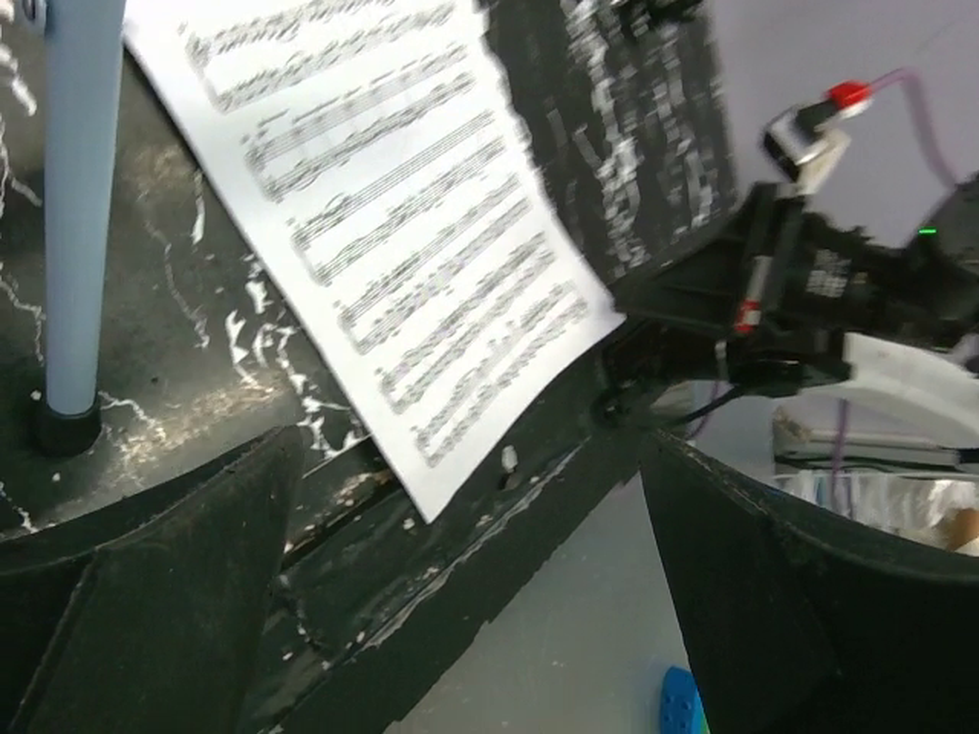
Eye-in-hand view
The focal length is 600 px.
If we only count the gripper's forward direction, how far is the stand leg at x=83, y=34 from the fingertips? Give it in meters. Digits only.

0.039

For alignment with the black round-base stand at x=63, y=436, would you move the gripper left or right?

left

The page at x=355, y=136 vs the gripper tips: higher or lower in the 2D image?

higher

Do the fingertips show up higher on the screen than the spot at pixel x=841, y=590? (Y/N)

Y

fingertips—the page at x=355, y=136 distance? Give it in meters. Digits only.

0.221

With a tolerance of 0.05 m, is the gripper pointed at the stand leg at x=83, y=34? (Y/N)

N

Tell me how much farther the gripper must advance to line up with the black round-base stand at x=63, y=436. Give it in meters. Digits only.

0.030

